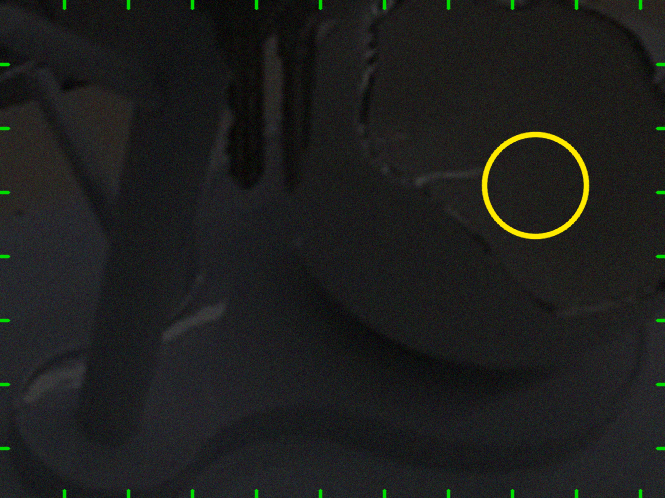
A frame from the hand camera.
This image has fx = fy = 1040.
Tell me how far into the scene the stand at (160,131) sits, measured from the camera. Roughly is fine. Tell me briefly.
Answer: 231 mm or so.
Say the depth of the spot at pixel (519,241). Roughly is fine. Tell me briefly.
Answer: Approximately 396 mm.
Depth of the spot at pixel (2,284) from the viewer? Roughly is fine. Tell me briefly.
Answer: Close to 354 mm.
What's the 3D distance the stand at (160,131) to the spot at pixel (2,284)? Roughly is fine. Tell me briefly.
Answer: They're about 151 mm apart.
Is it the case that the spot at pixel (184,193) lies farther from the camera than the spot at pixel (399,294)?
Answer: nope
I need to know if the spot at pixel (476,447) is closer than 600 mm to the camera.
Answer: yep
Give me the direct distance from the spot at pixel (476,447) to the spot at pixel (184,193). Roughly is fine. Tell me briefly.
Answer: Looks like 152 mm.
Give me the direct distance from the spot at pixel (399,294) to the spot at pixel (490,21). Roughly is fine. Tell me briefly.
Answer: 100 mm or so.
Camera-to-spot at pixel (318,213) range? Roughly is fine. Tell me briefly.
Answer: Around 329 mm.
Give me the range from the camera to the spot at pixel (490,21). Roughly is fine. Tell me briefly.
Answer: It's 365 mm away.
